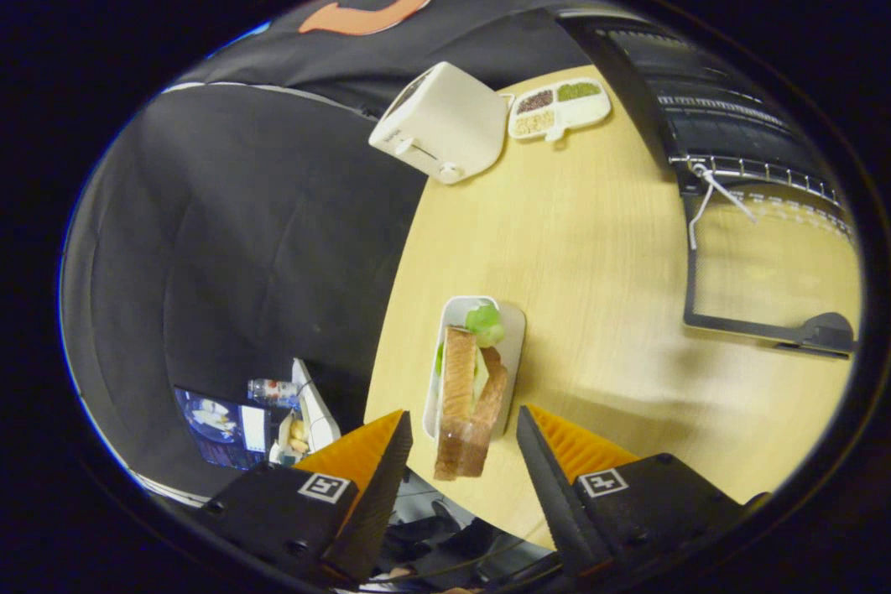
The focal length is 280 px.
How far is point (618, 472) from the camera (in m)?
0.065
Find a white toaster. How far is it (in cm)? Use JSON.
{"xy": [440, 131], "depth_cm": 23.1}
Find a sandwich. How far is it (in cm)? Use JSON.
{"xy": [469, 367], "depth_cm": 14.7}
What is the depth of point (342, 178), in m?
0.618
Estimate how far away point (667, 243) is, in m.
0.167
